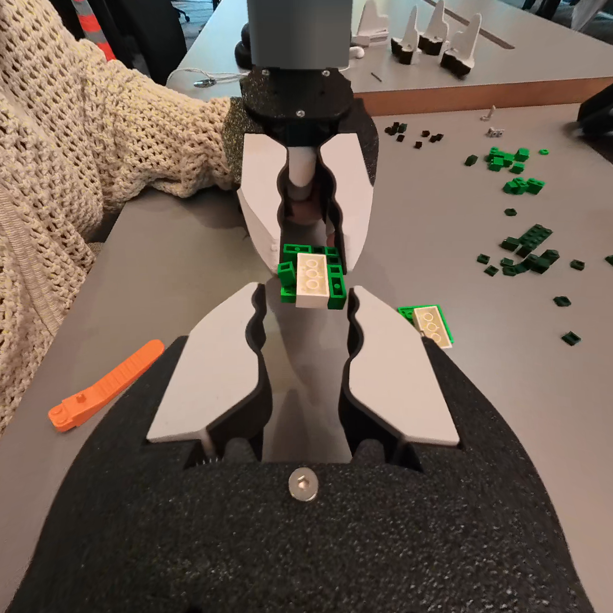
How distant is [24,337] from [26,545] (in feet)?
0.416

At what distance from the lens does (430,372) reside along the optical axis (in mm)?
78

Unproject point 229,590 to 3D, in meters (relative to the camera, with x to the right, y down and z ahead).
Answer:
(-0.011, 0.042, 0.038)

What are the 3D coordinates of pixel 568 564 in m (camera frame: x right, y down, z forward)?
(0.044, 0.043, 0.043)

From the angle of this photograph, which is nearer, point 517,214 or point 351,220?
point 351,220

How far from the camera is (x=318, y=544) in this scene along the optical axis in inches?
1.66

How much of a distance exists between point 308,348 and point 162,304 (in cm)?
12.8

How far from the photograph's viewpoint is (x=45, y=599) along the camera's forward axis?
1.55 inches

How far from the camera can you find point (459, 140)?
1.122 feet

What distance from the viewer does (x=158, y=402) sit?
6.8 centimetres

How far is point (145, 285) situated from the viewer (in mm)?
226

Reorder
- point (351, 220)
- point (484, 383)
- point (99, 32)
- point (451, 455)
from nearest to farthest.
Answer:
point (451, 455) → point (351, 220) → point (484, 383) → point (99, 32)

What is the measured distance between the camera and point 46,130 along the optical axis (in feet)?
0.776

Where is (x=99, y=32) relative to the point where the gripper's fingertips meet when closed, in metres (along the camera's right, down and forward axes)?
(-1.150, -1.513, 1.287)

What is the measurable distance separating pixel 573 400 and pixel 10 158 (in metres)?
0.411

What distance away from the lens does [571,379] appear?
17.0 cm

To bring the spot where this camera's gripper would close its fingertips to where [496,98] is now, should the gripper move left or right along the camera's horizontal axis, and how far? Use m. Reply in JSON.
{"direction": "right", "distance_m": 0.280}

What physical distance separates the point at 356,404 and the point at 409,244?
21.1 cm

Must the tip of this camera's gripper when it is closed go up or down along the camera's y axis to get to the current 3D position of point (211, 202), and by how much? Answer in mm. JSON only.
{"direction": "up", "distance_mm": 107}

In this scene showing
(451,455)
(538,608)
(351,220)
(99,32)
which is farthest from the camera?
(99,32)

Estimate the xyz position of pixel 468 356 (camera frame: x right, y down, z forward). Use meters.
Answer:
(0.115, 0.035, 0.182)

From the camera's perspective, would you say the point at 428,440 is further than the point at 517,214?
No

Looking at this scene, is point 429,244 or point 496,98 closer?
point 429,244

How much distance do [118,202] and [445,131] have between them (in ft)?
1.412

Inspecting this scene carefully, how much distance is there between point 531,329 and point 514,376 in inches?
1.75

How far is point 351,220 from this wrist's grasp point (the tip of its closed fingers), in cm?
4.7

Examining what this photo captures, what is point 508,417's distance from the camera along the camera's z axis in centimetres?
15.9
